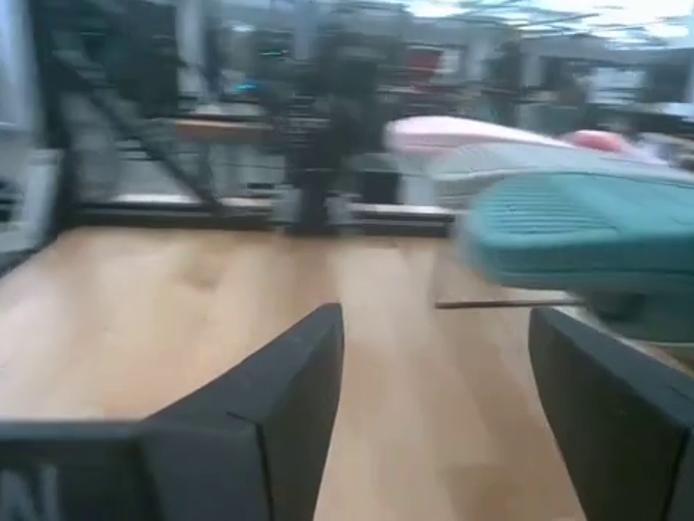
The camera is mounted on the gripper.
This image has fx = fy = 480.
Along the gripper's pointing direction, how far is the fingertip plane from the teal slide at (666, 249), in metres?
approximately 0.060 m
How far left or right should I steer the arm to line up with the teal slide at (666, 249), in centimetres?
8.6 cm right
